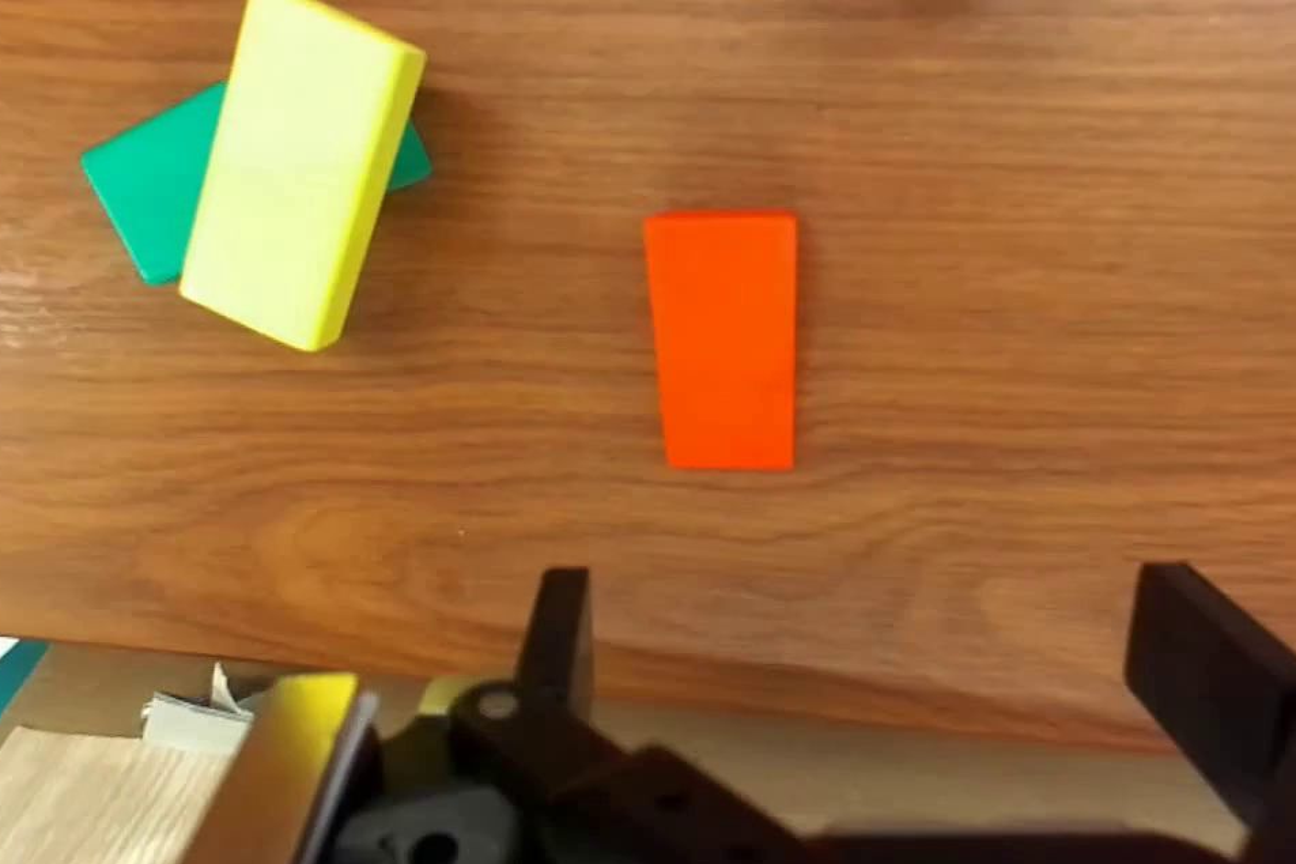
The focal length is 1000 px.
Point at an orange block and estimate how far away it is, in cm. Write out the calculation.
Pixel: (725, 342)
Opposite edges: (653, 340), (797, 340)
Size in pixels = 797 − 653 = 144 px
Actual size ≈ 3.1 cm
Distance from the camera = focal length × actual size ÷ size in pixels = 1000 × 3.1 ÷ 144 = 21.5 cm
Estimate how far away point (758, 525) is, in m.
0.245
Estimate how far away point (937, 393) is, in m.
0.228
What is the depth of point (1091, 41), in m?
0.199
